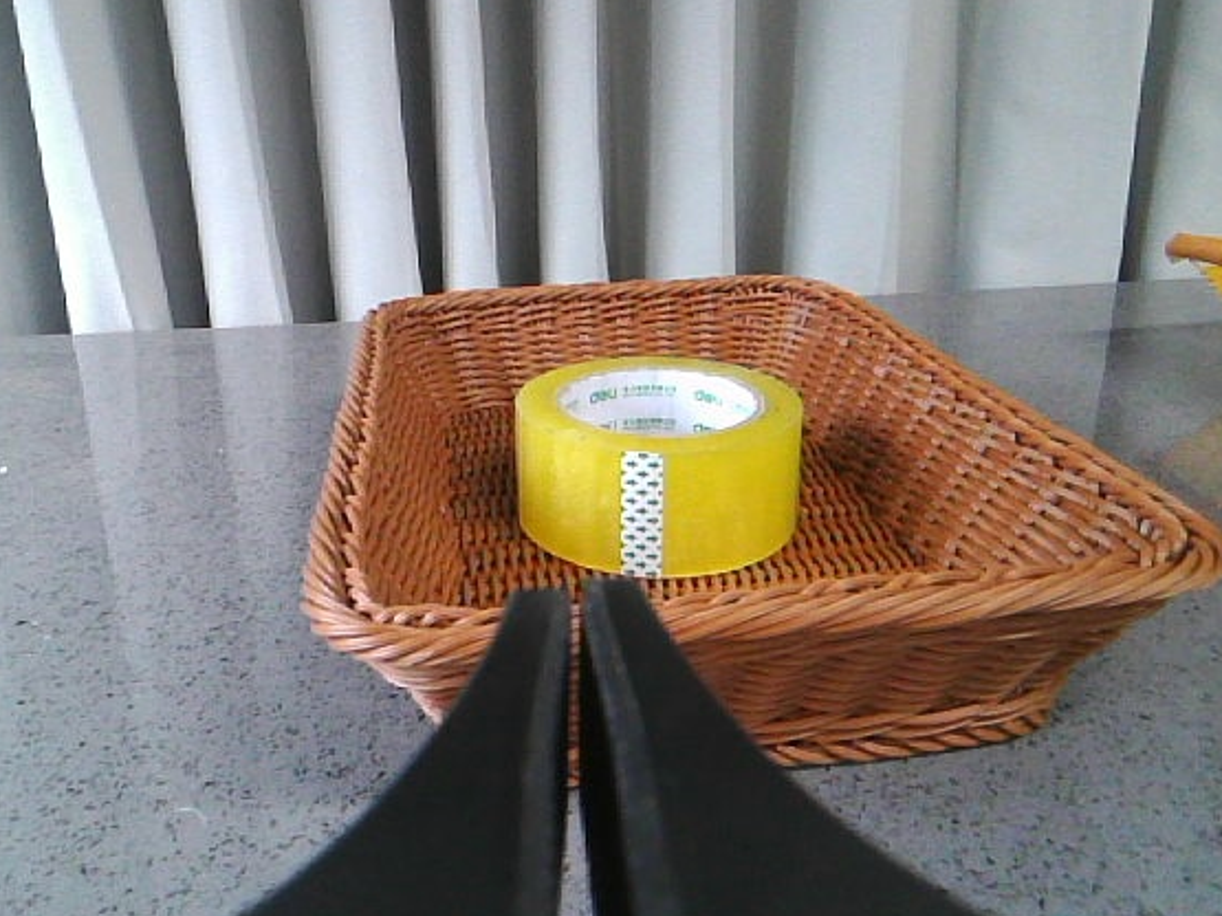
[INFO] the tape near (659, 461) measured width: 102 mm
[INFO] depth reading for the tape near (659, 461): 364 mm
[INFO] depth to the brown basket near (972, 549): 371 mm
